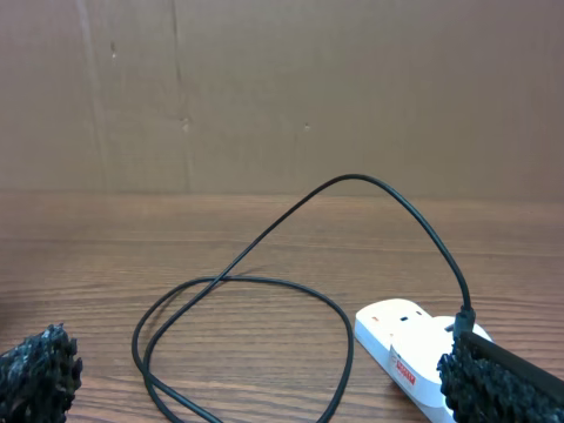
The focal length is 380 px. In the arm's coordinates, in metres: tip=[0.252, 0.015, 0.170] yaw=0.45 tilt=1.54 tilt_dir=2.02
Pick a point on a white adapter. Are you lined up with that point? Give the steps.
White adapter: at (404, 336)
Going straight down, the gripper lands: below the image
Offset right in the image ≈ 0.098 m
Offset up in the image ≈ 0.137 m
Image right, in the arm's axes = (cos(yaw), sin(yaw)) = (cos(0.45), sin(0.45)) = (0.900, 0.435)
Image up, in the arm's axes = (-sin(yaw), cos(yaw)) = (-0.435, 0.900)
Move = offset right * image right + offset up * image up = 0.098 * (0.900, 0.435) + 0.137 * (-0.435, 0.900) = (0.029, 0.166) m
New position = tip + move = (0.252, 0.015) + (0.029, 0.166) = (0.281, 0.181) m
Distance to move = sqrt(0.029^2 + 0.166^2) = 0.169 m
Lined up (within 0.02 m)? 0.169 >= 0.02, so no
